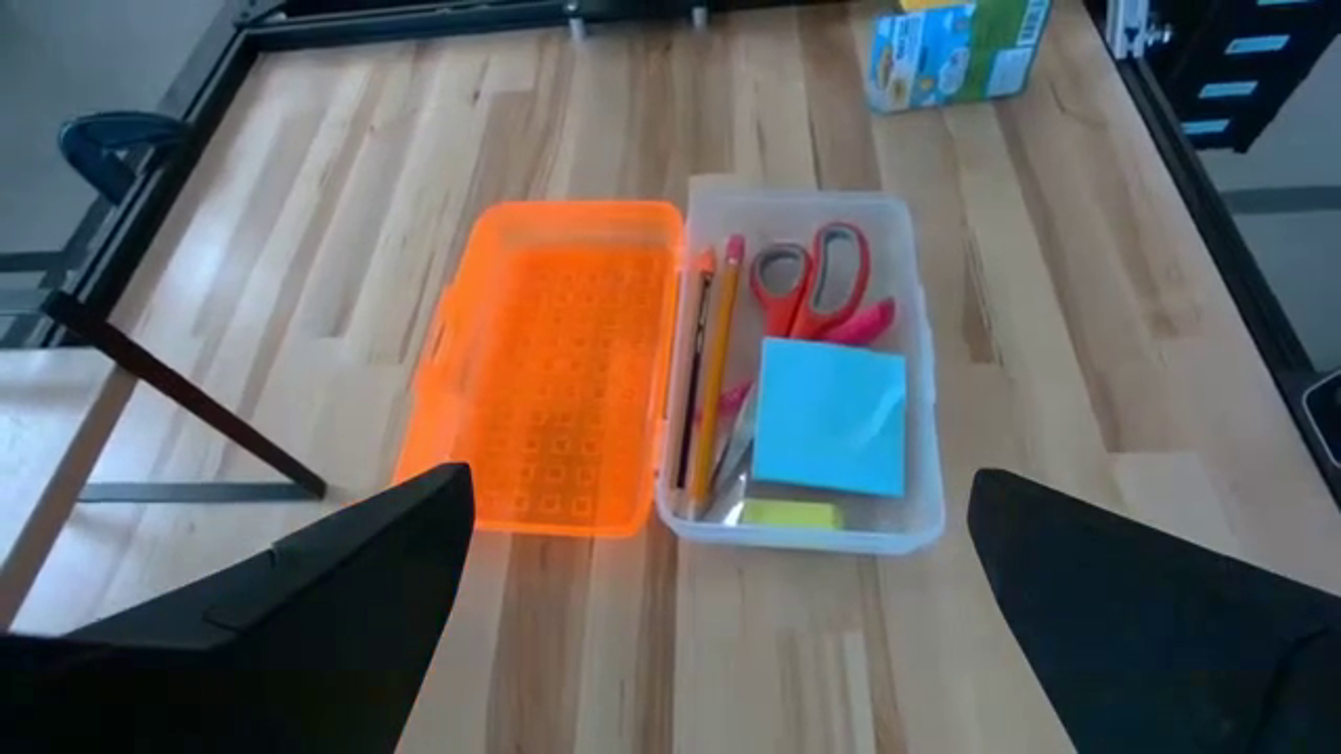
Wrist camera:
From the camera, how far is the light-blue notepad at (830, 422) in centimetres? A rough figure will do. around 35 cm
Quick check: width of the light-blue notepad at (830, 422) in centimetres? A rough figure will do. around 8 cm
